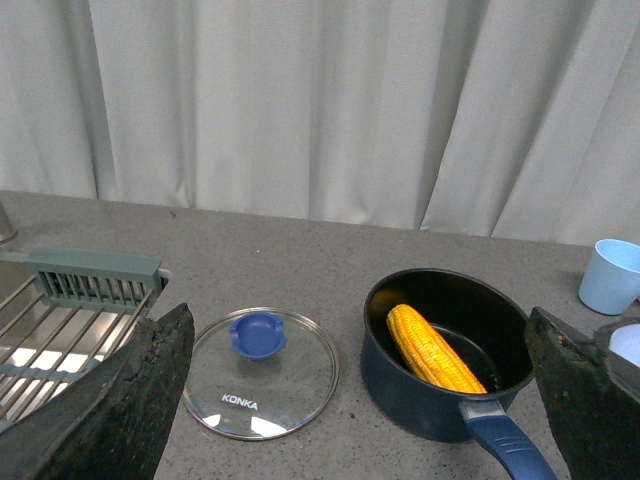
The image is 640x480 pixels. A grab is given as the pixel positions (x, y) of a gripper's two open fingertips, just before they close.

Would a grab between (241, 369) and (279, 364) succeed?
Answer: No

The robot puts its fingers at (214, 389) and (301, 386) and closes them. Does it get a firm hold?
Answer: No

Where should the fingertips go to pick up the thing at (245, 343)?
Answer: [[220, 357], [296, 351]]

